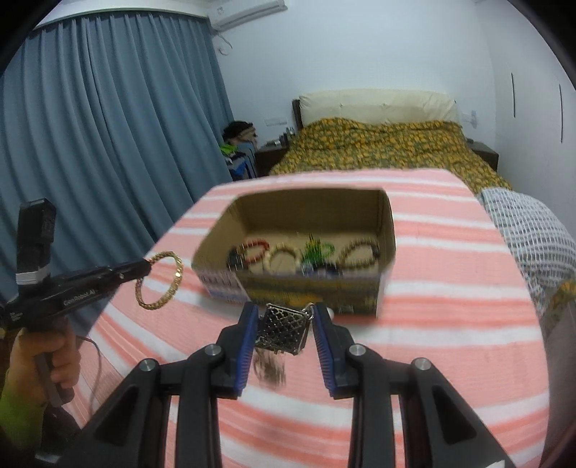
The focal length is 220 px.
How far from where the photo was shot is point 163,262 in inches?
19.54

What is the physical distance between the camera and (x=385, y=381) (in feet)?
0.199

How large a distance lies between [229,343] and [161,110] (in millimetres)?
1926

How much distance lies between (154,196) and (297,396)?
5.385 feet

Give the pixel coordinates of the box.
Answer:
(385, 230)

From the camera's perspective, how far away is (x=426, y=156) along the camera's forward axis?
1368 mm

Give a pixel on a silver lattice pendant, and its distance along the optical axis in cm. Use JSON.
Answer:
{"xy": [283, 329], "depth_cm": 12.4}

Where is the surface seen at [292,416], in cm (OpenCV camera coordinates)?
(1.0, 19.2, 20.1)

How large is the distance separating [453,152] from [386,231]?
1.822m

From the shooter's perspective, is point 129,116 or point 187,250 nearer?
point 187,250

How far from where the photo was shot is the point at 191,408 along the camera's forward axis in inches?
2.01

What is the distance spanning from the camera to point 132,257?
1285 millimetres

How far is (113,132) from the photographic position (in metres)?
0.982

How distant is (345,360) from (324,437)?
18.8cm

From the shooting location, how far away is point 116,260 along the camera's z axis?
1.152 m

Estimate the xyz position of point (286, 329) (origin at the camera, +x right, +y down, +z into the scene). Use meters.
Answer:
(0.001, 0.047, 0.123)

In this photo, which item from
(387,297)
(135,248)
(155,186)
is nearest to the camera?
(387,297)

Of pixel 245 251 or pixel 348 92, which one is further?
pixel 348 92

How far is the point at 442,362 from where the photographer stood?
0.193 metres
